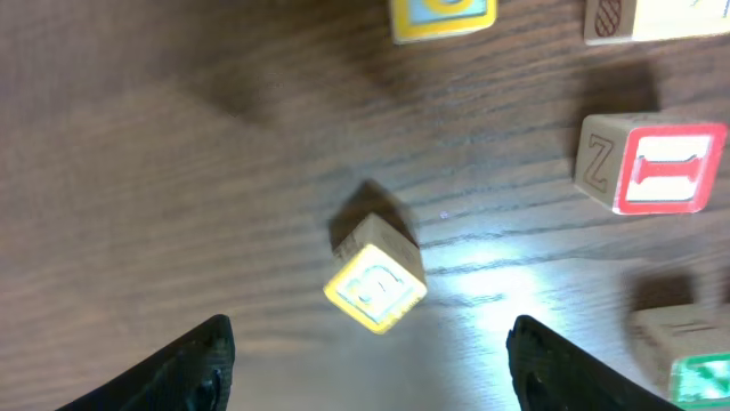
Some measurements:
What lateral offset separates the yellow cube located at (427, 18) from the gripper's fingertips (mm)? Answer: Right by 18 mm
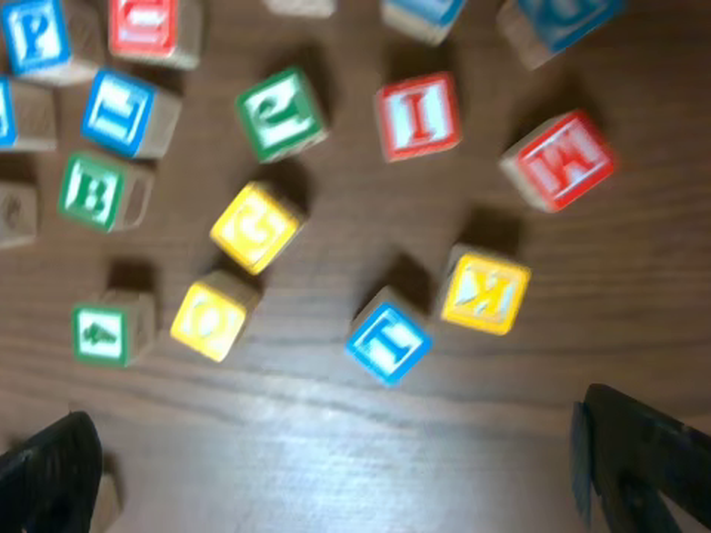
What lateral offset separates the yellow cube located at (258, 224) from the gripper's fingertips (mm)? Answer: Left by 31 mm
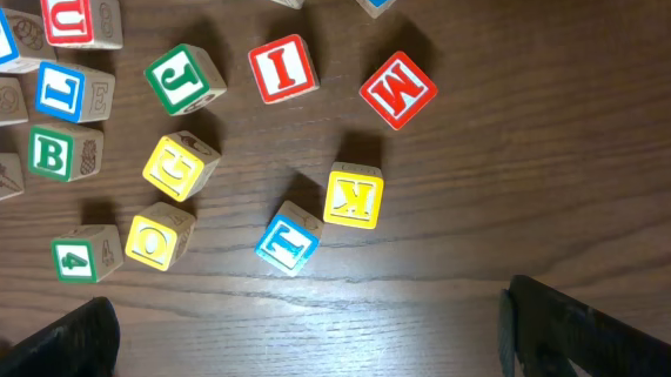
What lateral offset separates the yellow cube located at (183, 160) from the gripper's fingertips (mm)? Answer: Left by 68 mm
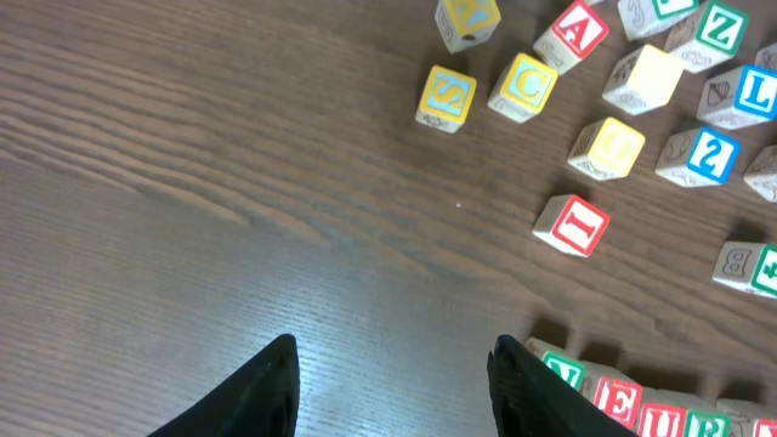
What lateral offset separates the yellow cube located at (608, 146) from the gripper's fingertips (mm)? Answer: Right by 140 mm
